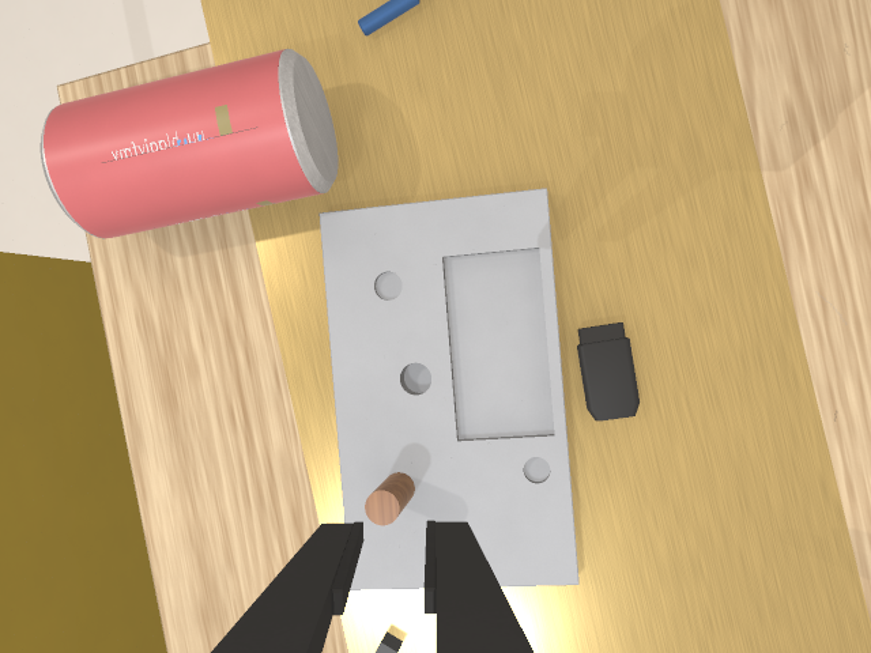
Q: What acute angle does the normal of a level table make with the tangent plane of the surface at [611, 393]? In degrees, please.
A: 90
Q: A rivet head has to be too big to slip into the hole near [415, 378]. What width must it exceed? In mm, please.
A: 16
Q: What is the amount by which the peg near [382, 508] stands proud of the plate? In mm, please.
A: 37
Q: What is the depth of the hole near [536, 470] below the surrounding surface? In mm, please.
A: 4
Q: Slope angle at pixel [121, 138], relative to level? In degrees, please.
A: 1
